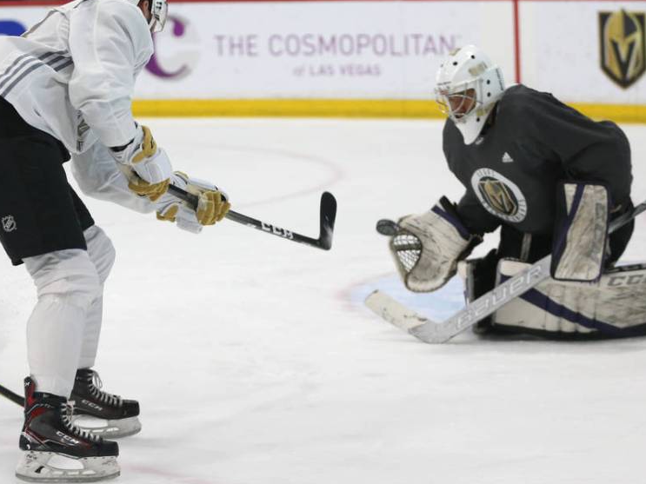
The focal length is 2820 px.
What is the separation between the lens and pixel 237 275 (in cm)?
933

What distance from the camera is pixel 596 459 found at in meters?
5.33

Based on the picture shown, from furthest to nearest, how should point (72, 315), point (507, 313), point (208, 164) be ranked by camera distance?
point (208, 164), point (507, 313), point (72, 315)

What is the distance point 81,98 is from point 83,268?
0.34 meters

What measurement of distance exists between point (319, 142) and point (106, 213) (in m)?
3.90

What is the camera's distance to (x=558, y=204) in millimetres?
7097

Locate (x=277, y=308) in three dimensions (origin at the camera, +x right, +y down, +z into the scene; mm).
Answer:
(-133, 197, 8299)

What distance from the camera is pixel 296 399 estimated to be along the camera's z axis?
6.37 meters

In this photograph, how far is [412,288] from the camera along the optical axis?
775cm

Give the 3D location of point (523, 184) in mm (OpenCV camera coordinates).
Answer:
(515, -147, 7226)

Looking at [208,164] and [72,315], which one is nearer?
[72,315]

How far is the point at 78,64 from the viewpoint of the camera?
16.7ft

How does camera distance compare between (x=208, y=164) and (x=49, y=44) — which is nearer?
(x=49, y=44)

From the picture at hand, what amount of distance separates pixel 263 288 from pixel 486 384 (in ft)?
7.91

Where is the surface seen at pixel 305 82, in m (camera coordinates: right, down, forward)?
(-0.11, -0.97, 17.23)

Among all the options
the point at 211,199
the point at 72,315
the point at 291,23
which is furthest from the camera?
the point at 291,23

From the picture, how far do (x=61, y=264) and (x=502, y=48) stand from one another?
38.0 feet

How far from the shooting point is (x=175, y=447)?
5641 mm

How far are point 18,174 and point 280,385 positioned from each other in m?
1.62

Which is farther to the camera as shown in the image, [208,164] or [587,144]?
[208,164]

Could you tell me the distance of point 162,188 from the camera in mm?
5694

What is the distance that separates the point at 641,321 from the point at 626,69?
8.76m

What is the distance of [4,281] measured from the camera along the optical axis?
9.02 meters
